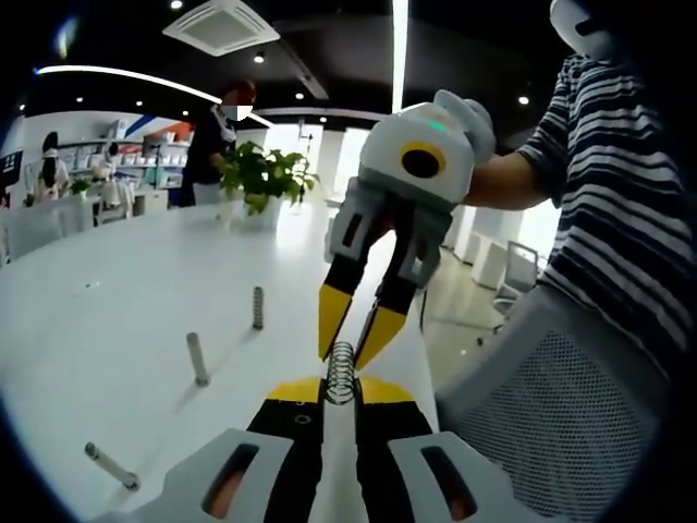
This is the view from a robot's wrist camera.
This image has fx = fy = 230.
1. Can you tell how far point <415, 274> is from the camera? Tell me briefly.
In this image, the depth of point <415, 274> is roughly 15.1 cm.
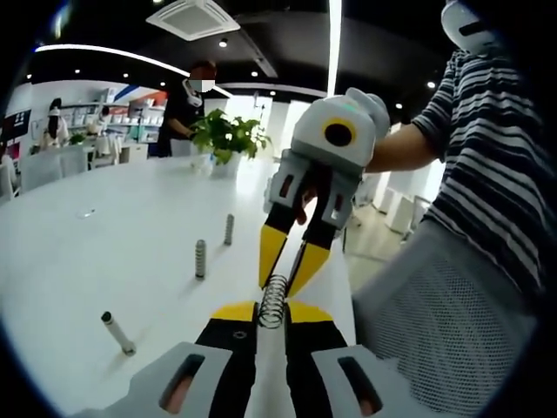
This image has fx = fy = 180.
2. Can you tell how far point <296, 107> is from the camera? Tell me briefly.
In this image, the depth of point <296, 107> is roughly 453.0 cm.
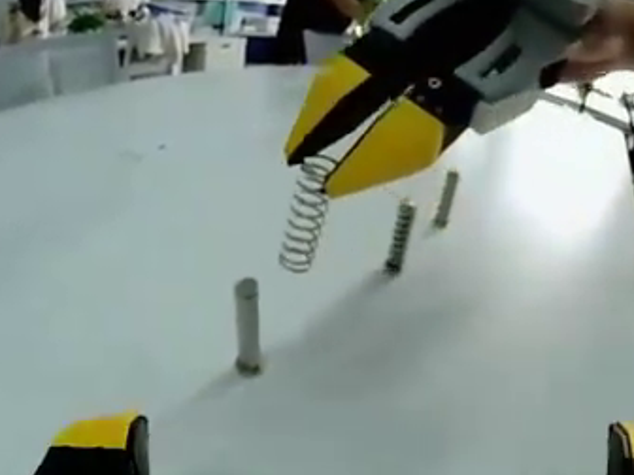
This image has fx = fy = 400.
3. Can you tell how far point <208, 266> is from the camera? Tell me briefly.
In this image, the depth of point <208, 266> is roughly 29.1 cm.
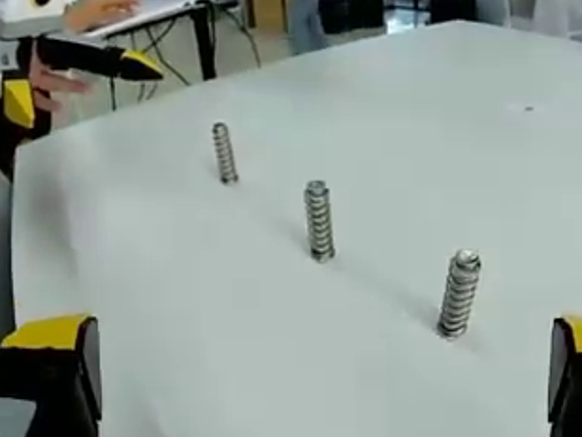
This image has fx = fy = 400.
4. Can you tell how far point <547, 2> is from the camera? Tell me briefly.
In this image, the depth of point <547, 2> is roughly 79.4 cm.
